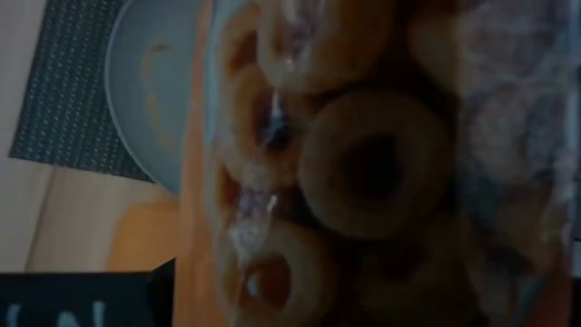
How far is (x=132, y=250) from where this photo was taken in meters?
0.29

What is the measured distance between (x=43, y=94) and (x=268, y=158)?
299mm

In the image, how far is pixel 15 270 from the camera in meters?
0.26

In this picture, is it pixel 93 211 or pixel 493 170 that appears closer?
pixel 493 170

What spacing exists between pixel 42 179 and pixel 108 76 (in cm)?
11.0

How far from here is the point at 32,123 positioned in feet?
0.84

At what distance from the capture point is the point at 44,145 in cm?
25.9

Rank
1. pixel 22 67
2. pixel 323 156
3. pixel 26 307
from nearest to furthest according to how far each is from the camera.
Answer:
pixel 26 307 → pixel 323 156 → pixel 22 67

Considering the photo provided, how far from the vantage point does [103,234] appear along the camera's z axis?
283 millimetres

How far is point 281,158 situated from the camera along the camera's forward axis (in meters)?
0.06

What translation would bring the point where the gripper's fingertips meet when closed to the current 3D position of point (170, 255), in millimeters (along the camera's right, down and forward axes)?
(-135, 71, 189)

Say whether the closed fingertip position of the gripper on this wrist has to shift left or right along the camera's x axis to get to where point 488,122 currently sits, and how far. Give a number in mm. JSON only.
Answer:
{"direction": "right", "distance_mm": 26}

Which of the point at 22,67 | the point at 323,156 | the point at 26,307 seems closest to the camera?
the point at 26,307

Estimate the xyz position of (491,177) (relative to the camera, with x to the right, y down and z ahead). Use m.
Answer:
(0.037, 0.002, 0.054)

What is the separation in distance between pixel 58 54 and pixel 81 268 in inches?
7.80

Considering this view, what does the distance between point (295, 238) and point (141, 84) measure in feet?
0.92

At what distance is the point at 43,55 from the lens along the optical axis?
0.833 feet

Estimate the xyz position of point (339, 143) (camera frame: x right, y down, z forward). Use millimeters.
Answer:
(9, -4, 56)

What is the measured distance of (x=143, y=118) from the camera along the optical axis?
0.28 m

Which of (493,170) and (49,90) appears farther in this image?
(49,90)

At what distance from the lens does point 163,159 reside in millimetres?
287

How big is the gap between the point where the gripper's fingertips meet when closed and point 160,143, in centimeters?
22.9

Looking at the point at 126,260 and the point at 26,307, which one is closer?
the point at 26,307

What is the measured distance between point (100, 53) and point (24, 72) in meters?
0.06

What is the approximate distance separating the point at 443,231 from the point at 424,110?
0.02 m

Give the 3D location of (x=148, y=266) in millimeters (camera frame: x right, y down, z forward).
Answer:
(-145, 100, 294)

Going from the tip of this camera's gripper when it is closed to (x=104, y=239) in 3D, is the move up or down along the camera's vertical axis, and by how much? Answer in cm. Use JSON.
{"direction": "down", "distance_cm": 5.1}
